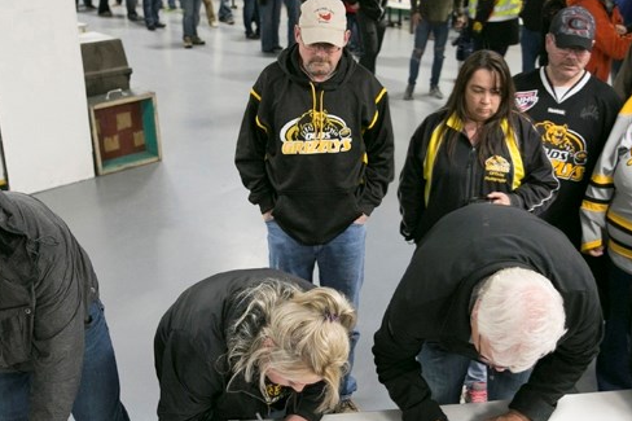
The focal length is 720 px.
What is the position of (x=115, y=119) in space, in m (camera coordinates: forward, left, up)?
(5.17, 1.37, 0.62)

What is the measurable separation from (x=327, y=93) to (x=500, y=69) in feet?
1.97

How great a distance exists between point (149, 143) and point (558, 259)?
4.21 meters

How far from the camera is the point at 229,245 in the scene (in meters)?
4.06

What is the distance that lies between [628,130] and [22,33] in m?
3.60

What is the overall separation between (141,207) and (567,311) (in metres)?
3.40

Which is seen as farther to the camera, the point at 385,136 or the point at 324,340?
the point at 385,136

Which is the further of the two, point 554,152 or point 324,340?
point 554,152

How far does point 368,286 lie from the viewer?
3586 mm

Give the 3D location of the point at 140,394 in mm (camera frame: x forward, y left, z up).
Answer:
(2838, 670, -708)

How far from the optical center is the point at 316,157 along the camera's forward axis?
8.37 feet

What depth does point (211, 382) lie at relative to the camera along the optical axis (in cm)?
161

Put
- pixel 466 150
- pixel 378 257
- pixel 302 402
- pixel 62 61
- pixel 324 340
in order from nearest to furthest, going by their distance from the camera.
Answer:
pixel 324 340 → pixel 302 402 → pixel 466 150 → pixel 378 257 → pixel 62 61

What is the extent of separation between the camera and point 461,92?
7.74ft

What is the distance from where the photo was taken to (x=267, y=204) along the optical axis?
266 centimetres

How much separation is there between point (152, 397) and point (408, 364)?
1362 millimetres

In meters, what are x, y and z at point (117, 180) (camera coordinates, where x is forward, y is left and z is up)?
(5.04, 1.33, 0.20)

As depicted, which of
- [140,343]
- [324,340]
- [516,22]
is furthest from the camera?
[516,22]

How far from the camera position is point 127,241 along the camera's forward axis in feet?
13.5

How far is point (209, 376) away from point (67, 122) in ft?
12.0

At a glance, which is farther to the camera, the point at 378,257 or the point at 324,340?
the point at 378,257

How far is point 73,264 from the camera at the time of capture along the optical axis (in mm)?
1690

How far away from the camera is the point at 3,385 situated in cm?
185
